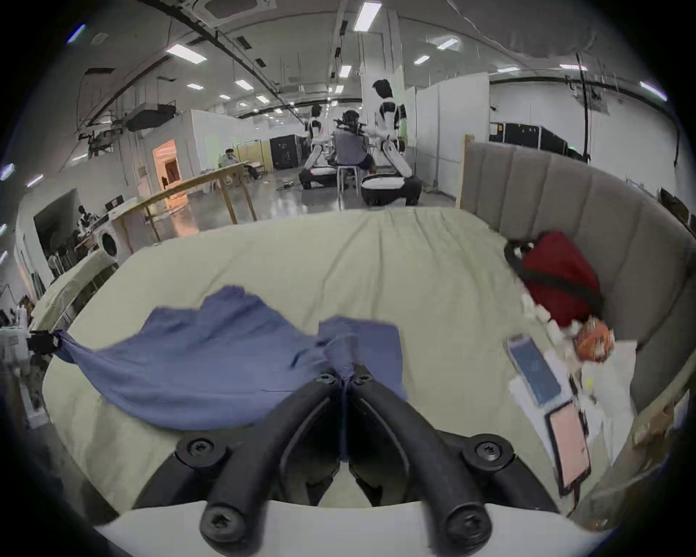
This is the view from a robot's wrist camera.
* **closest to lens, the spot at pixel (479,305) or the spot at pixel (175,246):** the spot at pixel (479,305)
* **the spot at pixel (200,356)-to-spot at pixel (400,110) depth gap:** 139 cm
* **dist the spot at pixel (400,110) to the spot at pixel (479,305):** 225 cm
